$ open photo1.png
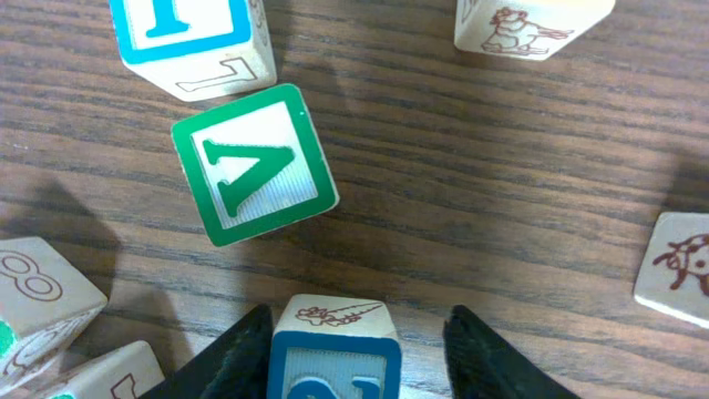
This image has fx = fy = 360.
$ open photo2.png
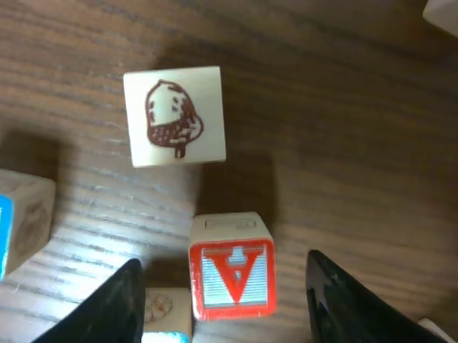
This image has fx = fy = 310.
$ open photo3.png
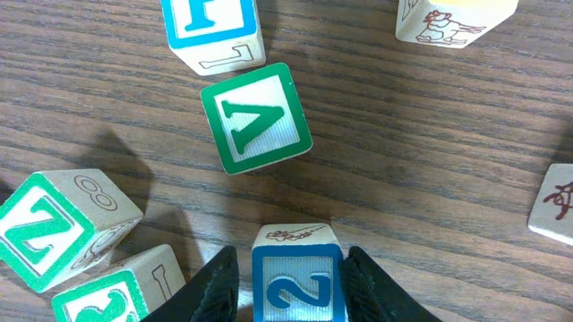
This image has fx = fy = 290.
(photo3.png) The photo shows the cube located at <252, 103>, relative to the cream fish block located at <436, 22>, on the left.
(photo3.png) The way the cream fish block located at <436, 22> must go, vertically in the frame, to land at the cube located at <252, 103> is down.
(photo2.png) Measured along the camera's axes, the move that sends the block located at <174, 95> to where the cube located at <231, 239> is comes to 0.018 m to the right, 0.046 m down and 0.011 m forward.
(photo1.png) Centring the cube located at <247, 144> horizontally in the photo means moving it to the right.
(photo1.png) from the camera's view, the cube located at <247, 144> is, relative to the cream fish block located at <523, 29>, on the left.
